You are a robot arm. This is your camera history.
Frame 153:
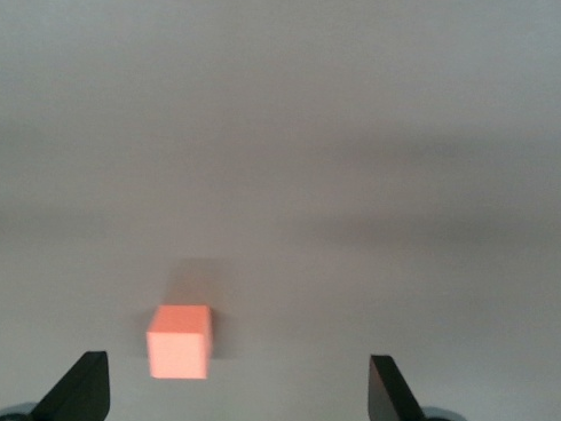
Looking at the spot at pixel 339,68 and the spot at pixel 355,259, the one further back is the spot at pixel 355,259.
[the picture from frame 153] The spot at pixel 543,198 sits five hundred sixteen millimetres from the camera.
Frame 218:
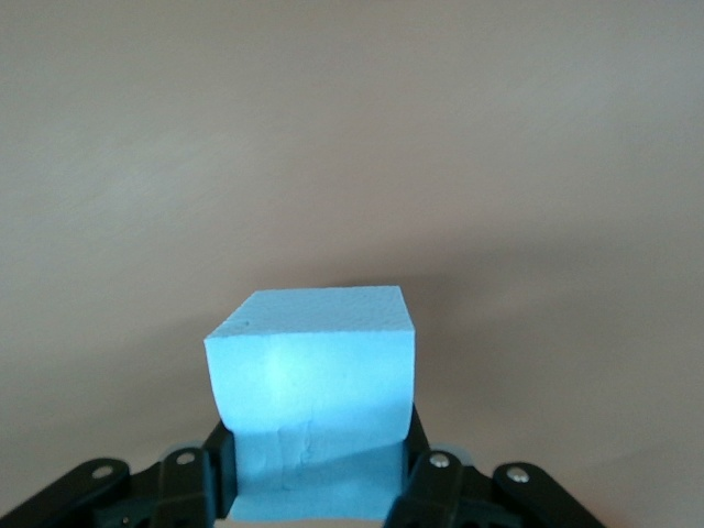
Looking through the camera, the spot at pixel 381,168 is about two hundred fifty-two millimetres away.
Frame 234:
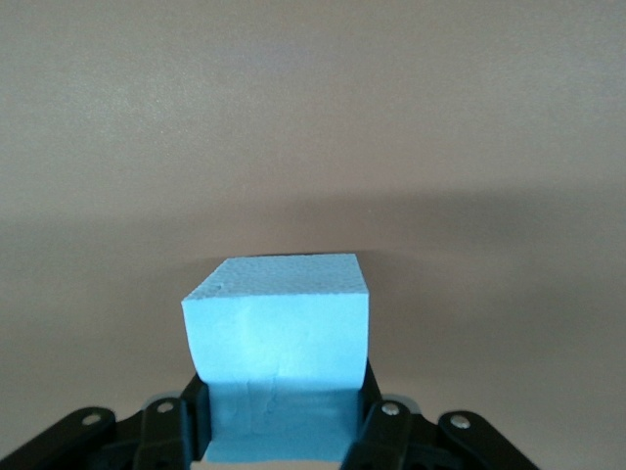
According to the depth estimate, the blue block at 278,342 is one hundred twenty-one millimetres from the camera.
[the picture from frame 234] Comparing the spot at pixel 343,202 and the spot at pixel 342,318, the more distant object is the spot at pixel 343,202.
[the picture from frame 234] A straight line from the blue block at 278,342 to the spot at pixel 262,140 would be one hundred seven millimetres long.
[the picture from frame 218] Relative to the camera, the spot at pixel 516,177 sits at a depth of two hundred sixty-two millimetres.
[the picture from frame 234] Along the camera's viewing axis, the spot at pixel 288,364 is one hundred twenty-three millimetres out.
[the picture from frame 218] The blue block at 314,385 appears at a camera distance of one hundred twenty-one millimetres.
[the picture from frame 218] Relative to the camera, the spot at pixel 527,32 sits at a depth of two hundred fifty-three millimetres.
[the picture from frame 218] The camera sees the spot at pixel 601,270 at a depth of two hundred seventy-five millimetres.
